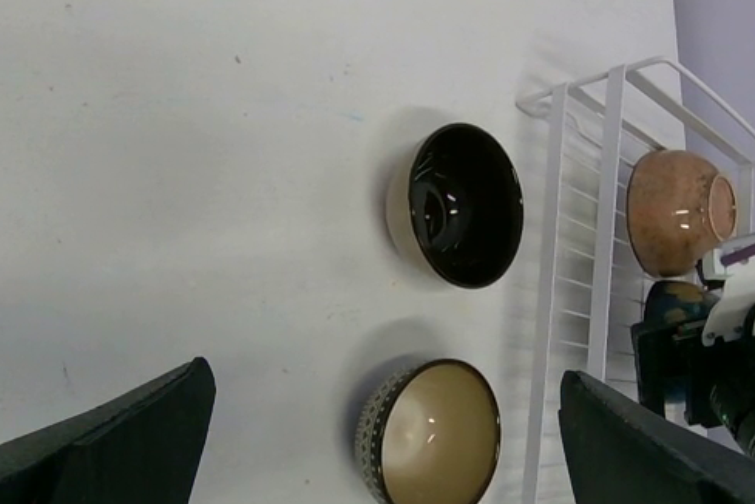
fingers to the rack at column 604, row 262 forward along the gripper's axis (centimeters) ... 23.4
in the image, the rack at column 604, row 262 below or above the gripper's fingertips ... above
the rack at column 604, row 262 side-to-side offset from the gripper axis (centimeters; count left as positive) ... -14.9
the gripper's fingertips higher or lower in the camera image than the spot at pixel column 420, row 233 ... lower
